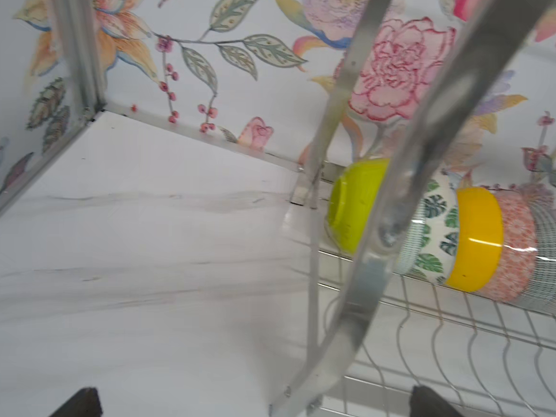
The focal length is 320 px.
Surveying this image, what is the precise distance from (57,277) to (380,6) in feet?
1.282

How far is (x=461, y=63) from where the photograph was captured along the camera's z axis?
13.0 cm

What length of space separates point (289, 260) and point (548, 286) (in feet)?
0.867

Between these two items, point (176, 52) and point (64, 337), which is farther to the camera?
point (176, 52)

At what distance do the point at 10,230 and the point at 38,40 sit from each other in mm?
242

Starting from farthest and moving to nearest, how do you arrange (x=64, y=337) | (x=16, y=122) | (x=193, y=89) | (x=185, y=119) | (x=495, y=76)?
1. (x=185, y=119)
2. (x=193, y=89)
3. (x=16, y=122)
4. (x=64, y=337)
5. (x=495, y=76)

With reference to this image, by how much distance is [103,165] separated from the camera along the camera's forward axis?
1.374 feet

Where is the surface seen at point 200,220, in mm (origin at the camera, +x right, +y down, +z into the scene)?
(-100, 15, 403)

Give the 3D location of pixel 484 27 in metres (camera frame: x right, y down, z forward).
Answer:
(0.072, -0.059, 0.122)

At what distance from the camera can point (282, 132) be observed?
53.4 cm

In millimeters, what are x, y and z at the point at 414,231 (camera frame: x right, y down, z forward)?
(131, 21, 321)

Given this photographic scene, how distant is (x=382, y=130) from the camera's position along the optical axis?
0.513 meters

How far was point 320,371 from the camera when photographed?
0.669ft

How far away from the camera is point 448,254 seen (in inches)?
12.65

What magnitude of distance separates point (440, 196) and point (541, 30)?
0.251 meters

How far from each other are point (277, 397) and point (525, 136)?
0.484 metres

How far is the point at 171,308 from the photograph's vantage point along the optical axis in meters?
0.319

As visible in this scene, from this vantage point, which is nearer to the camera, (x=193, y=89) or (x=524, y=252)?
(x=524, y=252)

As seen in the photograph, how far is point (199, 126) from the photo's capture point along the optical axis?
1.796 ft

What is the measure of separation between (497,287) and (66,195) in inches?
19.41

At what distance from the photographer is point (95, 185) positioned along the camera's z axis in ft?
1.291

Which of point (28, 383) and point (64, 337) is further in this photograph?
point (64, 337)

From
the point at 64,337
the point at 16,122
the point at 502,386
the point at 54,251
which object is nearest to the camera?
the point at 64,337
